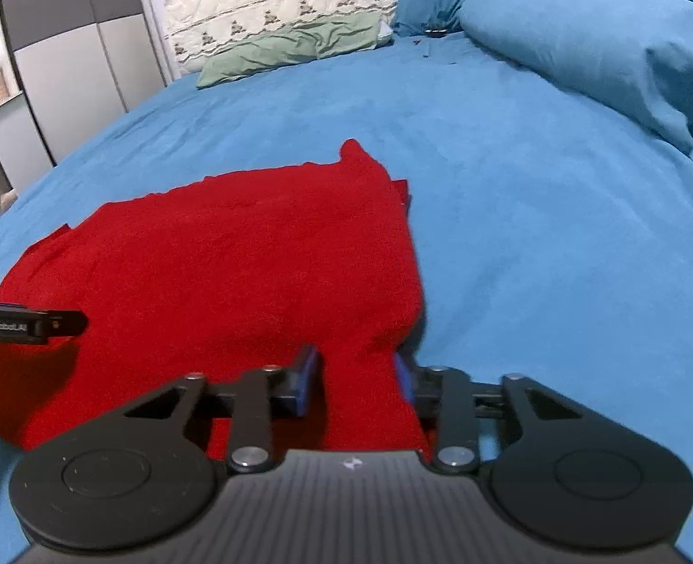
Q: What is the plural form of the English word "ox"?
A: Oxen
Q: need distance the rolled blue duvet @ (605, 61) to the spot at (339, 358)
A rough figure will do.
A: 383 mm
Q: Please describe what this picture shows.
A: A black two-sided gripper is positioned at a piece of red fabric lying on a blue-covered surface, with a green cloth and a white quilted item in the background.
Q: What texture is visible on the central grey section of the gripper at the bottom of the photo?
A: It has a ribbed texture of parallel ridges.
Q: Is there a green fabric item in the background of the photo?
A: Yes, a pale green fabric item is visible in the background.
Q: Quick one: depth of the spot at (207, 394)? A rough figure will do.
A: 84 mm
